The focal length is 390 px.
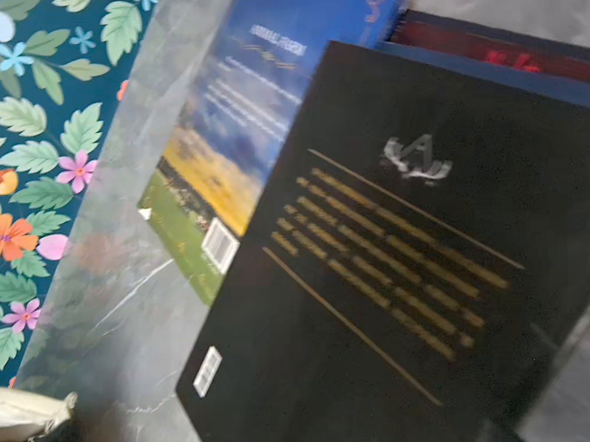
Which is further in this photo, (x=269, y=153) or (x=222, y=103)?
(x=222, y=103)

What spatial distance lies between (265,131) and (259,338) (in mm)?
117

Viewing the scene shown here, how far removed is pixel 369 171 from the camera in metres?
0.179

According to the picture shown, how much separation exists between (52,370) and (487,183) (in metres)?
0.558

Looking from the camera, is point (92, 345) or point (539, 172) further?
point (92, 345)

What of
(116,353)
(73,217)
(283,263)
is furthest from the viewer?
(73,217)

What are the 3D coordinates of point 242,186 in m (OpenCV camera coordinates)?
(-0.034, -0.021, 0.249)

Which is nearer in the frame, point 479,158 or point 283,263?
point 479,158

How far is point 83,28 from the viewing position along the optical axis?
482mm

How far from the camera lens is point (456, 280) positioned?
0.149 meters

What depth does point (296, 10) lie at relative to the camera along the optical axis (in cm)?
24.6

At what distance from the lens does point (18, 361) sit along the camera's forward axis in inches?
24.94

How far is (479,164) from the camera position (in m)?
0.151

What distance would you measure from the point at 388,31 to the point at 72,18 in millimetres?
444

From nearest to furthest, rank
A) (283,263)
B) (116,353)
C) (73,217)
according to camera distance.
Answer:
(283,263)
(116,353)
(73,217)

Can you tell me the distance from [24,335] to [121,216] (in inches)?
14.00

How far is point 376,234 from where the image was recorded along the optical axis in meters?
0.171

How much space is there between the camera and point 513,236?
0.460ft

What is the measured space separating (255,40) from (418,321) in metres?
0.202

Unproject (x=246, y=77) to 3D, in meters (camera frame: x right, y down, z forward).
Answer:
(-0.033, -0.092, 0.264)

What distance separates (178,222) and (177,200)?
1.7cm

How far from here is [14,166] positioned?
1.656 ft

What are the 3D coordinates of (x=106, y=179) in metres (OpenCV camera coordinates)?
(-0.246, -0.051, 0.493)
